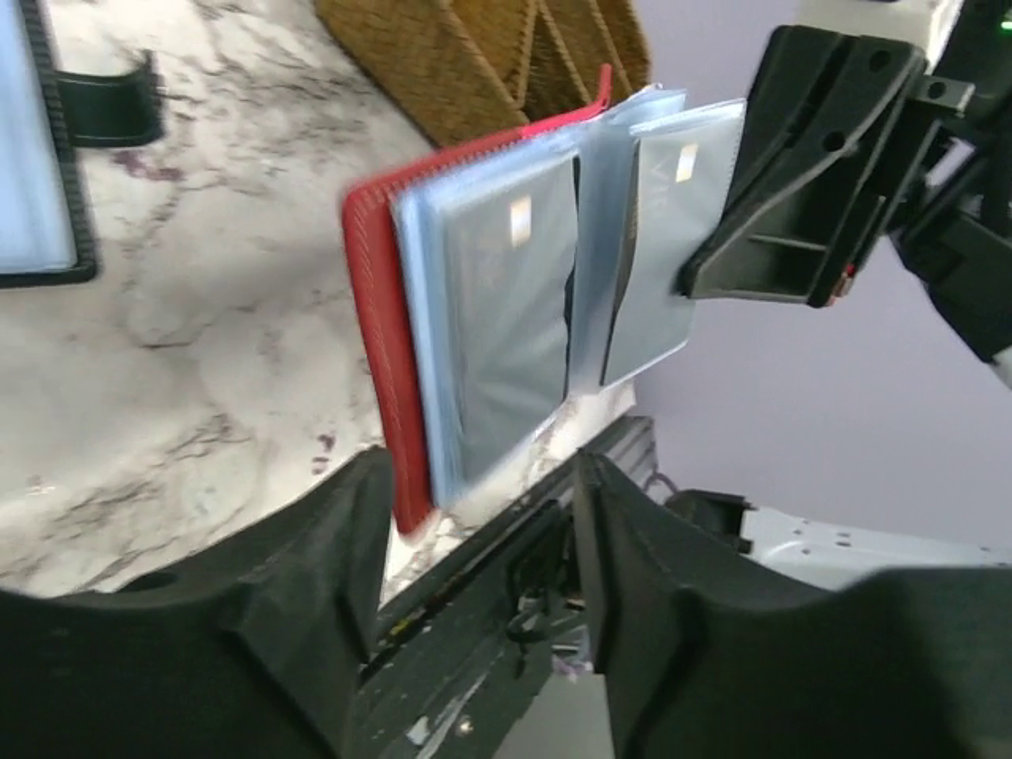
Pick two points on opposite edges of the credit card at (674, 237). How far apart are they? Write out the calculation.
Real span ≈ 8.8 cm
Edge pixels: (660, 359), (690, 109)
Span in the image = sqrt((690 - 660)^2 + (359 - 109)^2) = 252 px
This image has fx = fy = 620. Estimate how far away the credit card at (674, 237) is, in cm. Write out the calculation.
Distance = focal length * real span / span in the image = 620 * 8.8 / 252 = 21.7 cm
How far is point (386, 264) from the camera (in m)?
0.132
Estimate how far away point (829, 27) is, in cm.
24.8
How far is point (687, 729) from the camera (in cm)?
6.3
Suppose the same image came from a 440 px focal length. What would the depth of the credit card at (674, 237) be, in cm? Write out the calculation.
Distance = focal length * real span / span in the image = 440 * 8.8 / 252 = 15.4 cm
